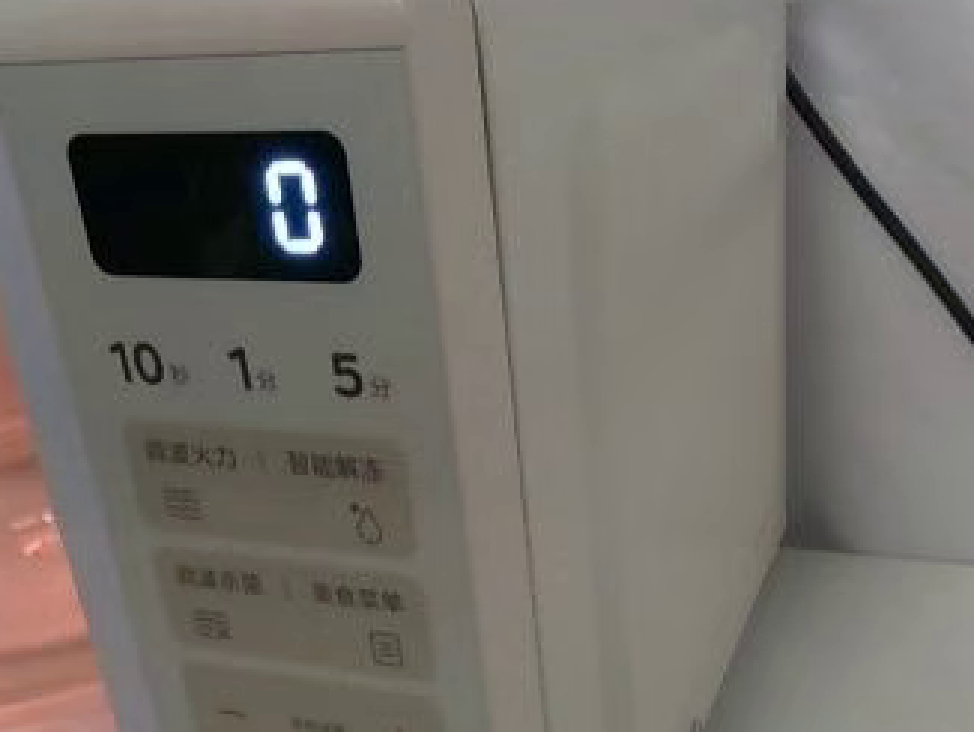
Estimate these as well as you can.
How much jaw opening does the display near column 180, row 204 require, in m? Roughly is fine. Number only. 0.02
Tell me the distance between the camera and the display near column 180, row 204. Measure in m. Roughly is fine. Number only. 0.19
